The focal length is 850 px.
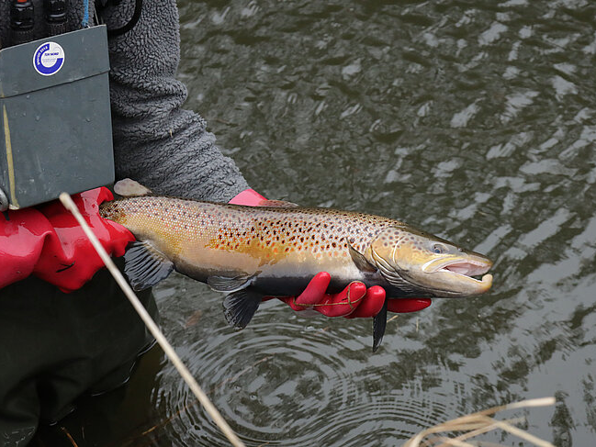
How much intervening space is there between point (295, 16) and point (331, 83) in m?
0.81

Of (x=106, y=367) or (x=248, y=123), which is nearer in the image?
(x=106, y=367)

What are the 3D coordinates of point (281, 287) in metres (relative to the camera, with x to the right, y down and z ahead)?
(-0.05, 0.21, 2.76)

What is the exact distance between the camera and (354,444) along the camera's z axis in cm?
336

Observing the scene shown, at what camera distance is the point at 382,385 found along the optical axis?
363 centimetres

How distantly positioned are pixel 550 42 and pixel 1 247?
441 cm

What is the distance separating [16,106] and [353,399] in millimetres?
1913

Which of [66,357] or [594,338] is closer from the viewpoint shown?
[66,357]

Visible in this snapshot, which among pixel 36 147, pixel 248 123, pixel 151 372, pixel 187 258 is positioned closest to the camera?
pixel 36 147

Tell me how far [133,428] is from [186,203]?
3.79 ft

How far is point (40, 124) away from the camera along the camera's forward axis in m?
2.36

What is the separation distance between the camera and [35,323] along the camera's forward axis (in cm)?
287

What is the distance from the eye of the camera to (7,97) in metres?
2.26

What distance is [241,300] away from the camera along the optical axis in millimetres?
2751

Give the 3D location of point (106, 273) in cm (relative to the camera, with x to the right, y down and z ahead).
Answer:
(-68, 18, 302)

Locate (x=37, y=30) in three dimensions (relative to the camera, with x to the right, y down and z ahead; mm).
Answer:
(-760, -562, 2478)

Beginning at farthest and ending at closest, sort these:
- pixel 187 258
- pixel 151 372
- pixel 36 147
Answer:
pixel 151 372, pixel 187 258, pixel 36 147

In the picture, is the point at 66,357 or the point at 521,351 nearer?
the point at 66,357

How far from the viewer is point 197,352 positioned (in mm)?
3788

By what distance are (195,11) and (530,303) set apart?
3329 millimetres

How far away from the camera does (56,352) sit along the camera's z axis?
295 cm

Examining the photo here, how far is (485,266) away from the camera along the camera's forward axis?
2.72 m

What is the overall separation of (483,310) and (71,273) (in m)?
2.12
